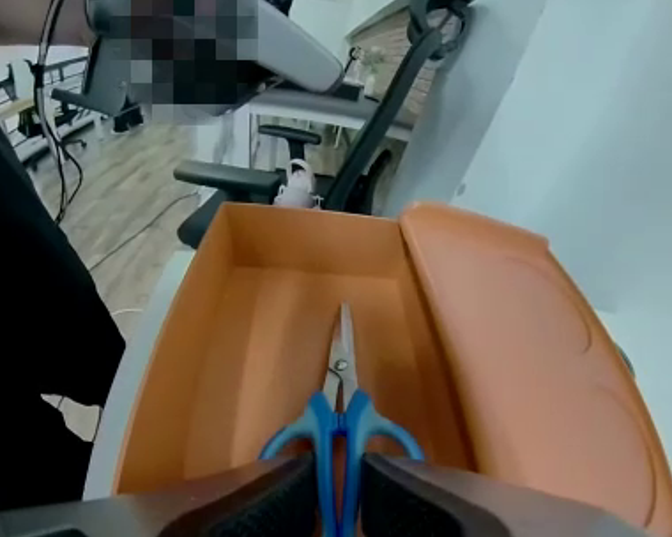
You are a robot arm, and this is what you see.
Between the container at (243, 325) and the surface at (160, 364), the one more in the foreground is the surface at (160, 364).
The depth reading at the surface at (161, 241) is 44 in.
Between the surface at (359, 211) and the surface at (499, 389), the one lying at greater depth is the surface at (359, 211).
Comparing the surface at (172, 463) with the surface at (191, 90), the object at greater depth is the surface at (191, 90).
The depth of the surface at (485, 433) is 4 in.
